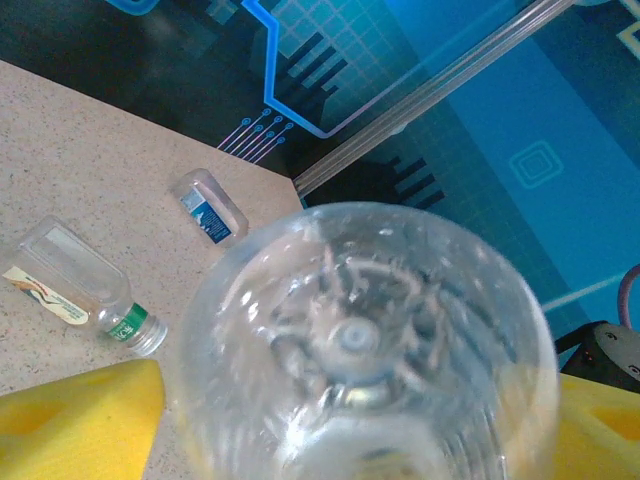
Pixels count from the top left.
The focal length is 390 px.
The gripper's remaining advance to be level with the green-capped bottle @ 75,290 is 22.0 centimeters.
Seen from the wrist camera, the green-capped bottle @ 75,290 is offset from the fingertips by 22.8 centimeters to the left.
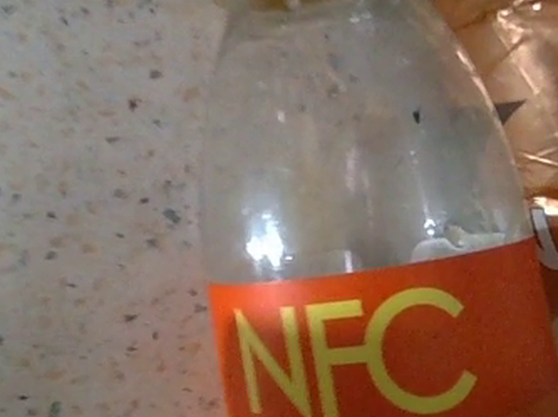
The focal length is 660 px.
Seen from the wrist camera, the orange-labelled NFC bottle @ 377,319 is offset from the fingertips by 2.0 centimeters to the right.
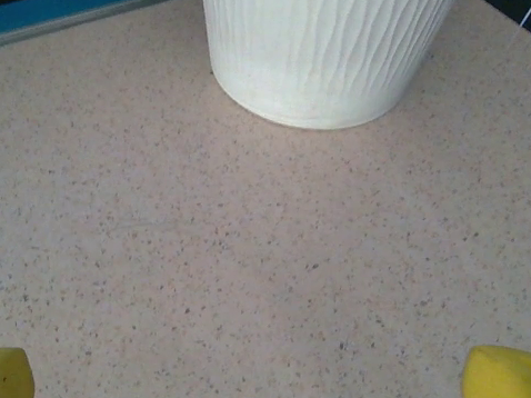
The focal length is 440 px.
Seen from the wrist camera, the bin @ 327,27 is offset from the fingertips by 6.3 centimeters to the right.
